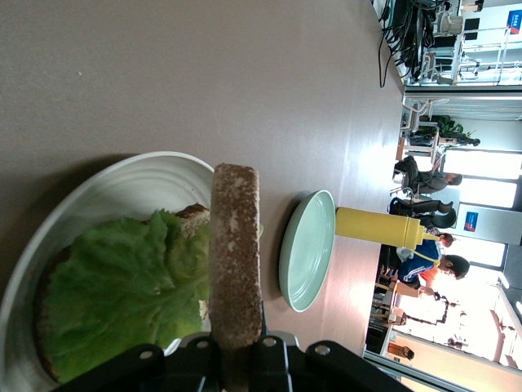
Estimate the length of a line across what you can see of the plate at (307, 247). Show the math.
Actual size ≈ 19.2 cm
Opposite edges: (294, 310), (318, 191)
Size in the image = √((318 − 294)² + (310 − 191)²) = 121 px
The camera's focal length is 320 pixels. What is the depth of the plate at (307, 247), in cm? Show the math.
Distance = focal length × actual size ÷ size in the image = 320 × 19.2 ÷ 121 = 50.8 cm
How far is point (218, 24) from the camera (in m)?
0.277
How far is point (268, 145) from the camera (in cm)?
38.9
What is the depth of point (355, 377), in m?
0.095
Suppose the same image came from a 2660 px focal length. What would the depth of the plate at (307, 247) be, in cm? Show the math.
Distance = focal length × actual size ÷ size in the image = 2660 × 19.2 ÷ 121 = 422.1 cm
